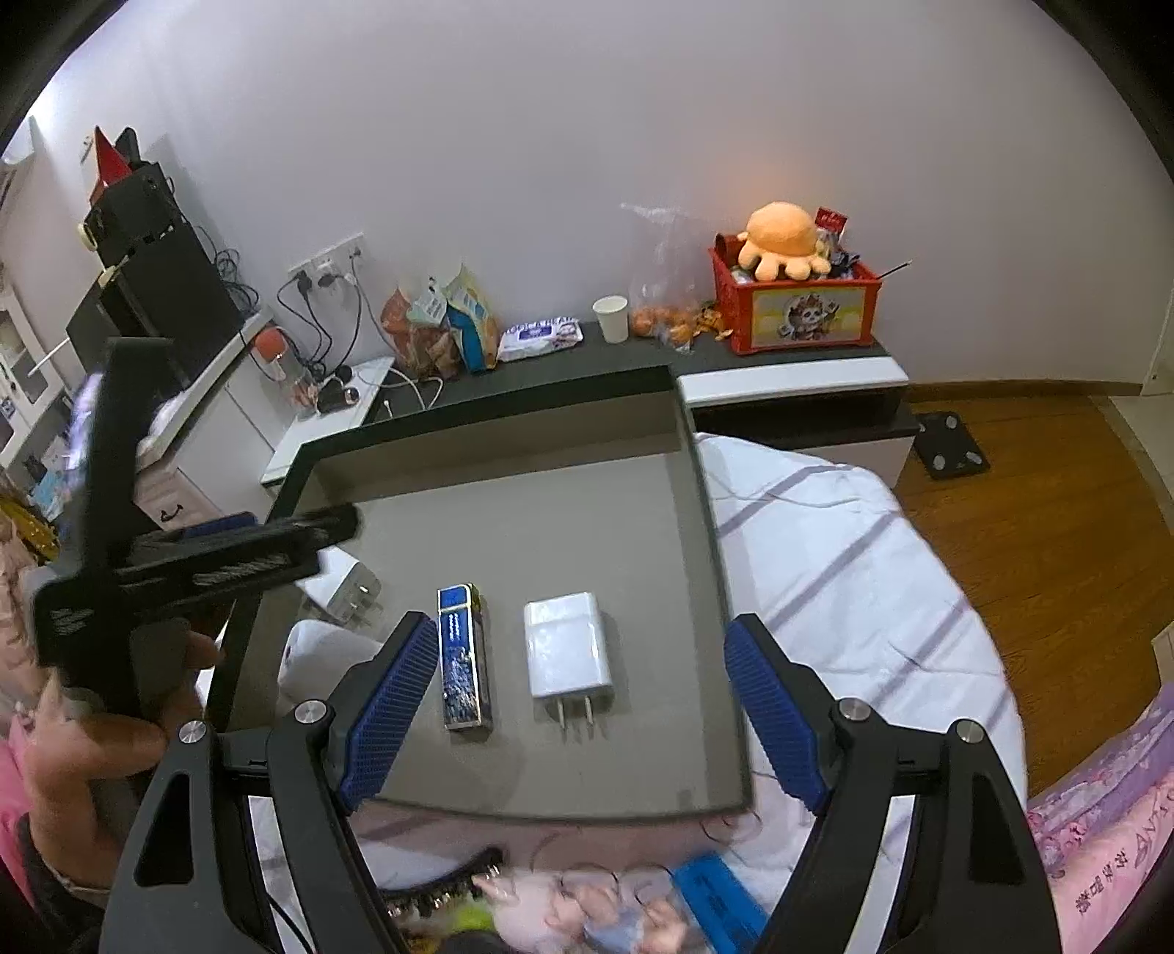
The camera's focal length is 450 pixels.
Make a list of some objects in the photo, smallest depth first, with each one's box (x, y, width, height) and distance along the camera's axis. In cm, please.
- white power adapter: [524, 592, 88, 137], 19.6 cm
- gray rectangular tray: [211, 368, 539, 454], 28.6 cm
- orange octopus plush: [738, 202, 93, 79], 68.4 cm
- red storage box: [710, 235, 172, 119], 76.7 cm
- clear plastic bag: [621, 203, 91, 149], 88.7 cm
- white paper cup: [593, 295, 36, 48], 90.1 cm
- blue snack bag: [443, 265, 57, 108], 90.9 cm
- white wipes package: [497, 316, 86, 46], 97.7 cm
- black bathroom scale: [914, 410, 76, 70], 102.2 cm

